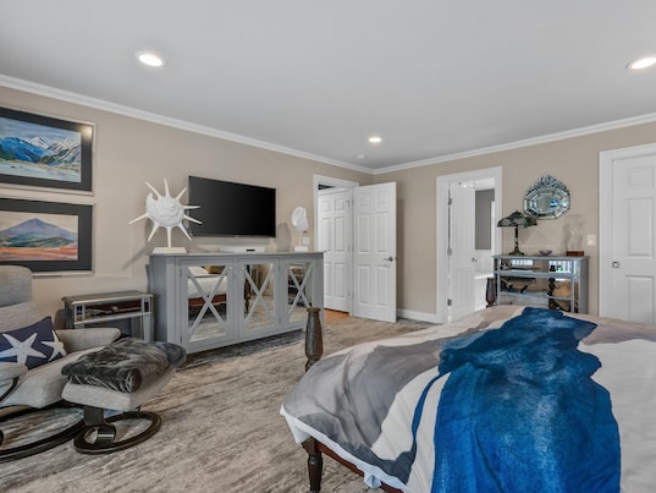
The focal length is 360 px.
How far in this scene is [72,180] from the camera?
3.08 metres

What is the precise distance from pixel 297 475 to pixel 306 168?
3.75 metres

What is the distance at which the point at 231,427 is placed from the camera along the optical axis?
2.21 meters

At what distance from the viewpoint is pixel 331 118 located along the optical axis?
136 inches

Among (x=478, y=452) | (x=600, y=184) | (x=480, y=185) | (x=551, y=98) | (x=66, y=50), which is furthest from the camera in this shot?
(x=480, y=185)

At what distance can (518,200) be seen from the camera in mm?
4185

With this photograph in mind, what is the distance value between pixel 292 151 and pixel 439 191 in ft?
6.83

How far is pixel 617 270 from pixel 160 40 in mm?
4443

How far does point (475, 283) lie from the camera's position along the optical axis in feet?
18.5

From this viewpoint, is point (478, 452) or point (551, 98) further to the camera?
point (551, 98)

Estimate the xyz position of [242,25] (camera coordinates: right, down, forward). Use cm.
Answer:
(-48, -125, 203)

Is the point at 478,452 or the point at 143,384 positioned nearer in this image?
the point at 478,452

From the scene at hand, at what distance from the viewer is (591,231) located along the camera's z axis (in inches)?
144

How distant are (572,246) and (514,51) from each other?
2.47 metres

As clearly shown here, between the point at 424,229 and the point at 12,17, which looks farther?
the point at 424,229

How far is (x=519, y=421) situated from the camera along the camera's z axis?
36.1 inches

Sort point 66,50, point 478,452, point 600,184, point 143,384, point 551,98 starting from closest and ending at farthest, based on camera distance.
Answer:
point 478,452
point 143,384
point 66,50
point 551,98
point 600,184

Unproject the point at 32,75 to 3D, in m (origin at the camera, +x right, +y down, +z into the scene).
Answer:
(-2.18, -1.26, 2.72)

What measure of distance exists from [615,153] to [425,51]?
2.63m

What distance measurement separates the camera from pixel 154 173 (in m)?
3.54

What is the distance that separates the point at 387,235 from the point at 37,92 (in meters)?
3.95

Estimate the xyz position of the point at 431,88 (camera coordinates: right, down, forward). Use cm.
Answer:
(82, -125, 278)

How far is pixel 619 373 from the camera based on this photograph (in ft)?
3.77
